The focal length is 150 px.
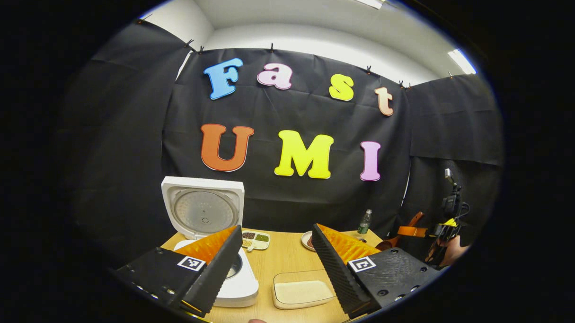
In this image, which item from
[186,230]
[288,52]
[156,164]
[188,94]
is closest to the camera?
[186,230]

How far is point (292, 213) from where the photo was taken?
83.2 centimetres

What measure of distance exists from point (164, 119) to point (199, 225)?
72.7cm

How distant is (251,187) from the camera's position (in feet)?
2.631

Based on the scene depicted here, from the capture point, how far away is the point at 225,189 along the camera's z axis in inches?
13.33

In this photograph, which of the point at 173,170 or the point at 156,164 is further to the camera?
the point at 173,170

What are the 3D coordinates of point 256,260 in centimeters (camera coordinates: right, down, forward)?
(-11.8, 43.7, 46.1)

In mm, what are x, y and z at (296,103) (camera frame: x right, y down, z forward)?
(54, -385, 821)

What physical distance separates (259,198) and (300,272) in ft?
1.643

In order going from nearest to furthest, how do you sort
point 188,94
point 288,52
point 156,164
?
point 156,164
point 188,94
point 288,52

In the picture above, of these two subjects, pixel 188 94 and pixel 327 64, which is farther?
pixel 327 64

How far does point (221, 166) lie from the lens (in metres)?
0.777

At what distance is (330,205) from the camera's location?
86.5cm

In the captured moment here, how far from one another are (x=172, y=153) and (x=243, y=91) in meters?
0.585

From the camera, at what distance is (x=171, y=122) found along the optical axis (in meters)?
0.660

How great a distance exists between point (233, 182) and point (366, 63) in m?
1.316

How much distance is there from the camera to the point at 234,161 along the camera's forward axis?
79.0 cm

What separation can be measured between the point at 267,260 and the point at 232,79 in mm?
1076

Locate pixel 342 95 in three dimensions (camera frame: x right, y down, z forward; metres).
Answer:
(0.353, -0.476, 0.837)

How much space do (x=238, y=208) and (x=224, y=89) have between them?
77.8 cm

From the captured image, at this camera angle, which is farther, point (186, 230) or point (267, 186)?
point (267, 186)

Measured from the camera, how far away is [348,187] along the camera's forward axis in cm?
87.0

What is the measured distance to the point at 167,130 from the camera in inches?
25.74
